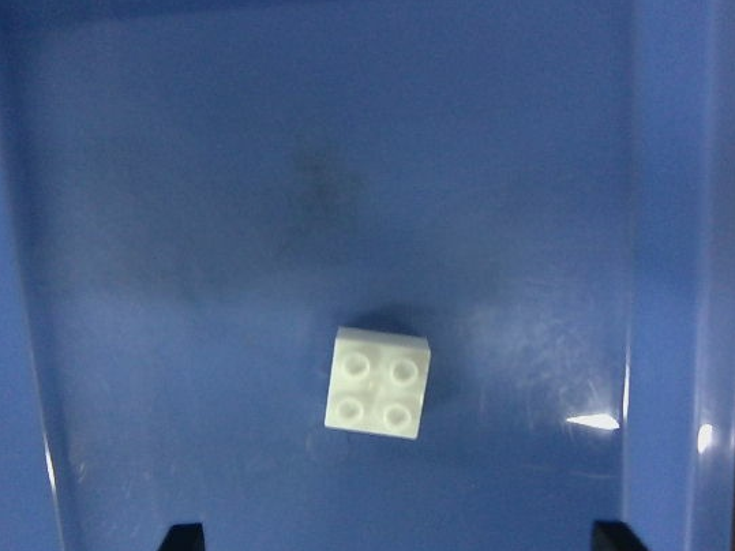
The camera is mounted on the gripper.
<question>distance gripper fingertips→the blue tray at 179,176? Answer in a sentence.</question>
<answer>The blue tray at 179,176 sits 17.3 cm from the gripper's fingertips.</answer>
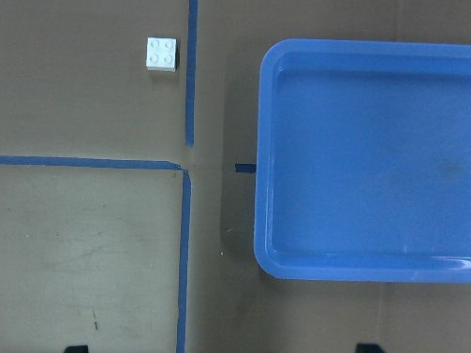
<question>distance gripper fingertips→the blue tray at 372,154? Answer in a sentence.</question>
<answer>The blue tray at 372,154 sits 41.7 cm from the gripper's fingertips.</answer>
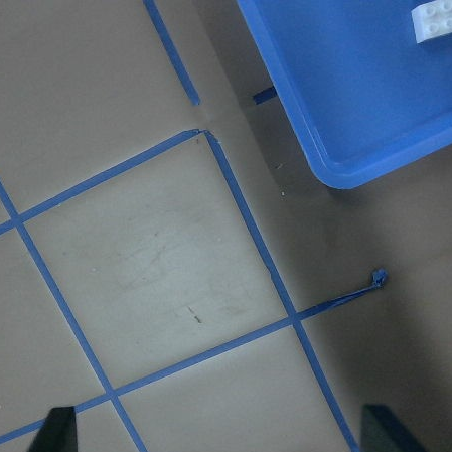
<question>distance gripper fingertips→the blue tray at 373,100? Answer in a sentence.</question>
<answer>The blue tray at 373,100 sits 42.1 cm from the gripper's fingertips.</answer>
